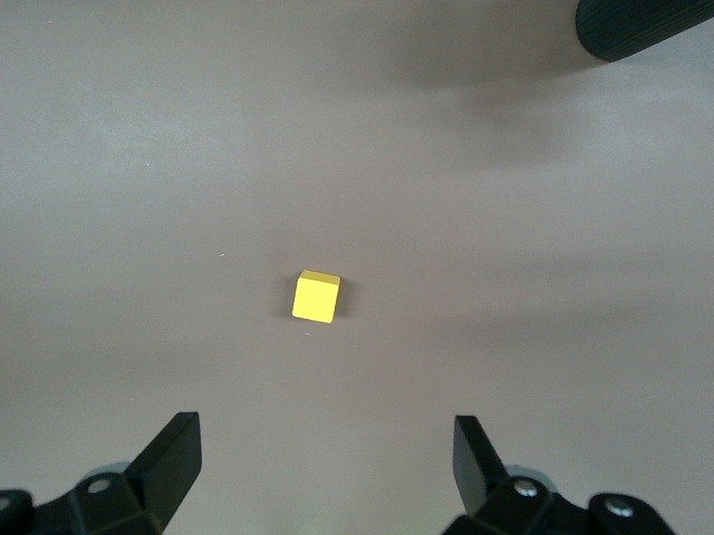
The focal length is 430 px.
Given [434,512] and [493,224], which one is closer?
[493,224]

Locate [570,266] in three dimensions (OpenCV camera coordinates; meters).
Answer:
(0.278, -0.003, 0.566)

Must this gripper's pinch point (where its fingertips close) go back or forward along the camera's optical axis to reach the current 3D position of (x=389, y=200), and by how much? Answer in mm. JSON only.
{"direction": "forward", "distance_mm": 385}

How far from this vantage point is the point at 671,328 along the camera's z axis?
1.910 feet

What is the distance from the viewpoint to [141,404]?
1.984 feet

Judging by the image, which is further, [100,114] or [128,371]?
[128,371]

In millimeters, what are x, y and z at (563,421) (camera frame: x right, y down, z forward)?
(290, 217, 609)

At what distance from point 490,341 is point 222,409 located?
385mm

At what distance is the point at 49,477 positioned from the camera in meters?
0.628

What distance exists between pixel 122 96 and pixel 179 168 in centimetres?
10.8

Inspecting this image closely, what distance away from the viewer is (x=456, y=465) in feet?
0.464

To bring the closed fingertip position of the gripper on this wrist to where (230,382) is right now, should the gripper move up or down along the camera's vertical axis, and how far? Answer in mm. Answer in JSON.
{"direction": "down", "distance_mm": 98}

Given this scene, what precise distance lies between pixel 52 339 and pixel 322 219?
408 millimetres

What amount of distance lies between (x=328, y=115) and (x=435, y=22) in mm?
166

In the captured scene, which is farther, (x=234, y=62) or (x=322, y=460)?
(x=322, y=460)

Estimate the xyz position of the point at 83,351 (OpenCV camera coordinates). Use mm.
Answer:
(-381, 114, 590)

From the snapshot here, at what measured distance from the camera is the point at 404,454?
2.033ft

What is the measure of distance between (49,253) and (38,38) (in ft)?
0.858

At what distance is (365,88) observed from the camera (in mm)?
523

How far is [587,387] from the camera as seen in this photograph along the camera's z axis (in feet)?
1.965

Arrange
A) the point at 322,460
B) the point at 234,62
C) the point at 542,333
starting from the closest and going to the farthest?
the point at 234,62
the point at 542,333
the point at 322,460

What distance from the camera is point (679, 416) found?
60.7 centimetres

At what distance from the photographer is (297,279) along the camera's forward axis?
57.0cm

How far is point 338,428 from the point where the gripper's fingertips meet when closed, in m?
0.479

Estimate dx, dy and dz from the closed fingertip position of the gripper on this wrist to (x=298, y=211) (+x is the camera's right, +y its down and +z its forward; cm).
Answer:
(-6.8, -13.4, 38.8)

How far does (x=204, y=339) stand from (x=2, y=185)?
0.320 meters

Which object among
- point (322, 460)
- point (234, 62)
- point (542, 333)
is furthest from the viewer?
point (322, 460)
